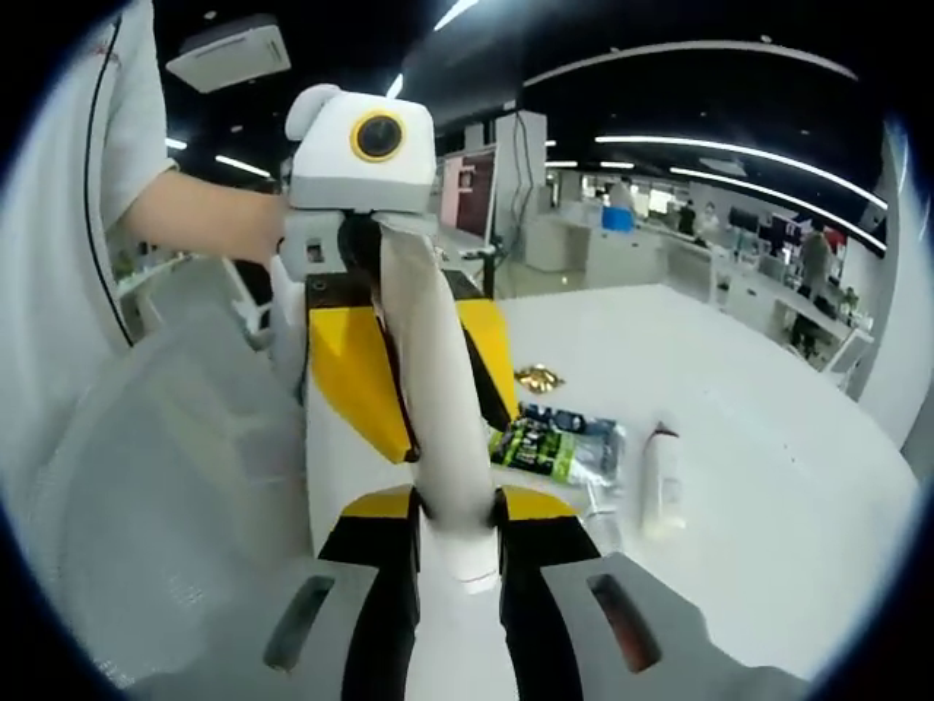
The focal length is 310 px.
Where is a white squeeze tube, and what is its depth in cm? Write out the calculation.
Location: (456, 485)
Edges: (407, 412), (477, 399)
Apparent span = sqrt((477 - 407)**2 + (412 - 399)**2) = 71 px
Actual span ~ 1.9 cm
Depth = focal length * actual span / apparent span = 310 * 1.9 / 71 = 8.3 cm
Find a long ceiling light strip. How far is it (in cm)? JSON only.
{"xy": [682, 171], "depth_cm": 358.3}
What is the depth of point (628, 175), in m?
4.07
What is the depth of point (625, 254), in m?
2.41
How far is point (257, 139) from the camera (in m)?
3.12
